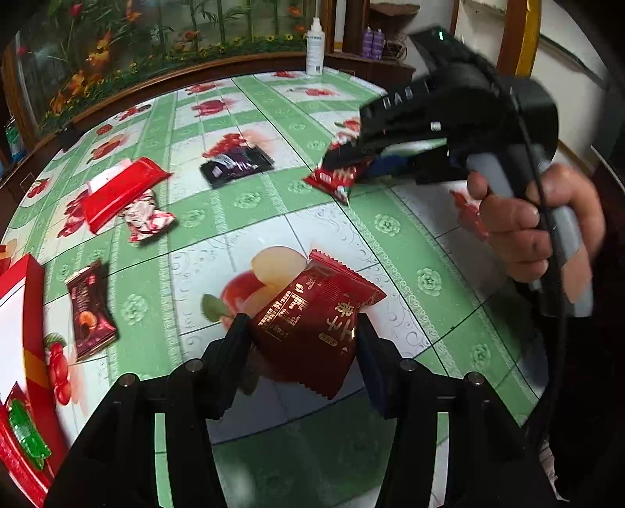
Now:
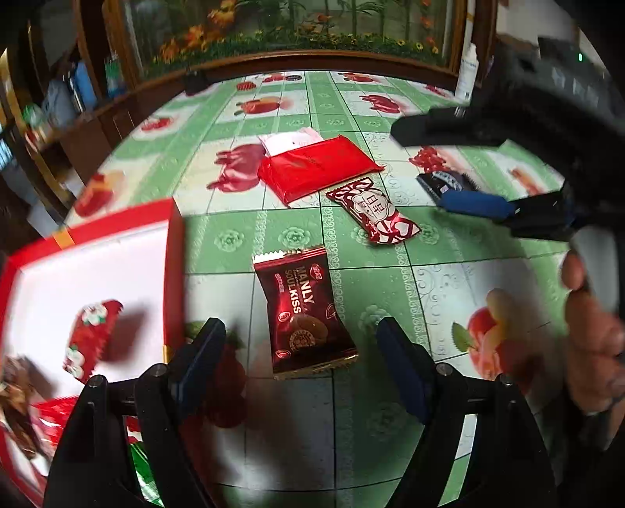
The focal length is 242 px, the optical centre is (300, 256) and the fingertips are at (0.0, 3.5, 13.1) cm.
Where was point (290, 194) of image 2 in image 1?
[94, 225]
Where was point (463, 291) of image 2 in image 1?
[221, 261]
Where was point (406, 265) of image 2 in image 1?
[164, 253]
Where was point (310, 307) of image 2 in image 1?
[87, 305]
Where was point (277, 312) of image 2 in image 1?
[73, 314]
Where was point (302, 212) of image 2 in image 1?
[103, 235]
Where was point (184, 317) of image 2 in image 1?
[43, 334]
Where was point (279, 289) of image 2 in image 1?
[74, 297]
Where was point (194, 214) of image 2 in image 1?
[48, 260]
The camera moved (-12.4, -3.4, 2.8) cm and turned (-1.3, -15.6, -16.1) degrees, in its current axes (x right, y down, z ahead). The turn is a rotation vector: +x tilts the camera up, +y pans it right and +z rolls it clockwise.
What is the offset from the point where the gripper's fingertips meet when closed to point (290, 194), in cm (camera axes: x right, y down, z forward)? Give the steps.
Match in image 1: (94, 225)
Lens distortion: too large to triangulate
Depth ~ 18.6 cm
Right of the camera = (x - centre x) * depth / focal length = (290 - 300) * 18.6 / 242 = -0.8 cm
Down from the camera = (y - centre y) * depth / focal length = (194 - 256) * 18.6 / 242 = -4.8 cm
From the fingertips = (right, down, depth) - fingertips = (-0.8, -4.8, 18.6) - (0.0, 3.5, 13.1) = (-0.8, -8.3, 5.5) cm
Is that point where the fingertips would close? no
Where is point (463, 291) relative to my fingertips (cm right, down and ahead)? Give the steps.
Match in image 1: (221, 261)
Lens distortion: too large to triangulate
Depth ~ 14.1 cm
Right of the camera ~ 11.5 cm
Down from the camera ~ 2.5 cm
From the fingertips = (right, down, depth) - fingertips = (11.5, 2.5, 14.1) - (0.0, 3.5, 13.1) = (11.5, -1.0, 1.0) cm
Is that point where the fingertips would close? no
